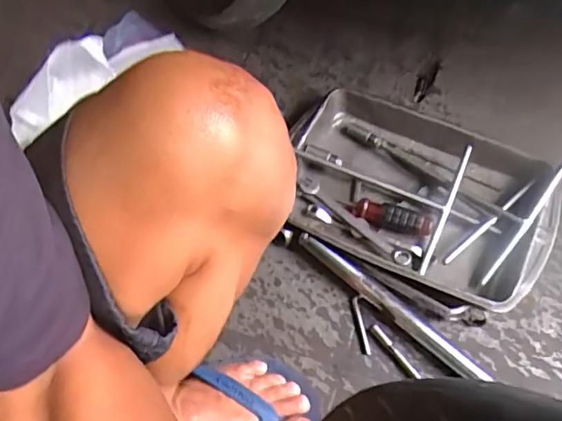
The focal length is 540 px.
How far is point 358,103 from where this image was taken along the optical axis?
811 mm

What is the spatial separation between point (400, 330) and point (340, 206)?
0.611 feet

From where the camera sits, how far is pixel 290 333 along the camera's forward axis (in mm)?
675

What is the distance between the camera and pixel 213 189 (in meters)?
0.284

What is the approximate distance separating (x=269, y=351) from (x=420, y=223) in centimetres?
25.0

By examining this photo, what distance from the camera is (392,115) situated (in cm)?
79.1

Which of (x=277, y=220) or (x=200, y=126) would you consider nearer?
(x=200, y=126)

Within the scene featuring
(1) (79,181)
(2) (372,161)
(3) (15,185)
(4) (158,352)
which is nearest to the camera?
(3) (15,185)

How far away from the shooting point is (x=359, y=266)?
0.691 metres

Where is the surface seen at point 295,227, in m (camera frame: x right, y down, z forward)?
(0.019, 0.022, 0.702)

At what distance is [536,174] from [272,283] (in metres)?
0.376

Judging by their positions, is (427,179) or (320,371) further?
(427,179)

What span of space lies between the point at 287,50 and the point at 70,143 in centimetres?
64.8

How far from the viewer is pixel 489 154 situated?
75.3 cm

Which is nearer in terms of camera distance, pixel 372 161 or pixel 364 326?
pixel 364 326

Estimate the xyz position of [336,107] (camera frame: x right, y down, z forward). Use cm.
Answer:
(8.7, -16.0, 83.9)

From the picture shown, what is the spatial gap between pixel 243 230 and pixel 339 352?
15.24 inches

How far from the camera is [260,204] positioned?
0.316m

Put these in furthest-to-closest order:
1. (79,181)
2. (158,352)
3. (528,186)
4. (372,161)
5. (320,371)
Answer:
(372,161)
(528,186)
(320,371)
(158,352)
(79,181)

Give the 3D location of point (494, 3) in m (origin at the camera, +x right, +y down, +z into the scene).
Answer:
(0.286, -0.277, 0.723)

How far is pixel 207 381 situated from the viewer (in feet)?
1.960

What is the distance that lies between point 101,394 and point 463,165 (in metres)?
0.605

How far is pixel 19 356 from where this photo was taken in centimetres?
25.8
